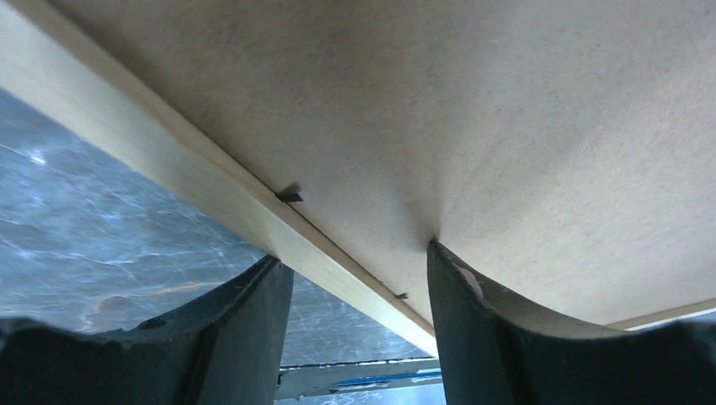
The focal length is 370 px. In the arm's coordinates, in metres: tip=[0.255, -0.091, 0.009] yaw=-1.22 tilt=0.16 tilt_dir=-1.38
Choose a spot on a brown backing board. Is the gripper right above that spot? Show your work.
Brown backing board: at (493, 126)
Where the gripper would land: (359, 249)
Gap right in the image ≈ 0.039 m
Gap up in the image ≈ 0.061 m
Image right, in the arm's axes = (cos(yaw), sin(yaw)) = (cos(-1.22), sin(-1.22)) = (0.344, -0.939)
Image up, in the arm's axes = (-sin(yaw), cos(yaw)) = (0.939, 0.344)
Move = gap right × image right + gap up × image up = 0.039 × (0.344, -0.939) + 0.061 × (0.939, 0.344) = (0.071, -0.016) m
New position = tip + move = (0.255, -0.091) + (0.071, -0.016) = (0.326, -0.107) m
Length of the move = √(0.071² + (-0.016)²) = 0.073 m
Lined up (within 0.02 m)? 0.073 ≥ 0.02, so no
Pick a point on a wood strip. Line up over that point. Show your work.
Wood strip: at (61, 73)
Where the gripper would land: (359, 249)
Gap right in the image ≈ -0.059 m
Gap up in the image ≈ 0.089 m
Image right, in the arm's axes = (cos(yaw), sin(yaw)) = (cos(-1.22), sin(-1.22)) = (0.344, -0.939)
Image up, in the arm's axes = (-sin(yaw), cos(yaw)) = (0.939, 0.344)
Move = gap right × image right + gap up × image up = -0.059 × (0.344, -0.939) + 0.089 × (0.939, 0.344) = (0.063, 0.086) m
New position = tip + move = (0.255, -0.091) + (0.063, 0.086) = (0.318, -0.005) m
Length of the move = √(0.063² + 0.086²) = 0.107 m
Lined up before moving (within 0.02 m)? 0.107 ≥ 0.02, so no
